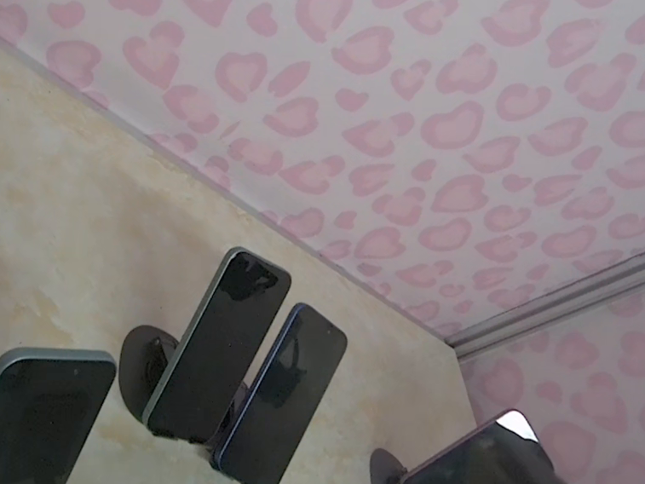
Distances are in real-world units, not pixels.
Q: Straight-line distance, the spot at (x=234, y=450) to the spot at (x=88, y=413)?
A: approx 20.5 cm
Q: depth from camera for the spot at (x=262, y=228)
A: 73.7 cm.
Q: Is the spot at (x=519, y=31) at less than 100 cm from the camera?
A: Yes
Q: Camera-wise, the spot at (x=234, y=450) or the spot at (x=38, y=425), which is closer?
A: Closer: the spot at (x=38, y=425)
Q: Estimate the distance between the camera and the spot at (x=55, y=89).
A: Maybe 53.4 cm.
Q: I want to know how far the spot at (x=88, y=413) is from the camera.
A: The spot at (x=88, y=413) sits about 31.5 cm away.
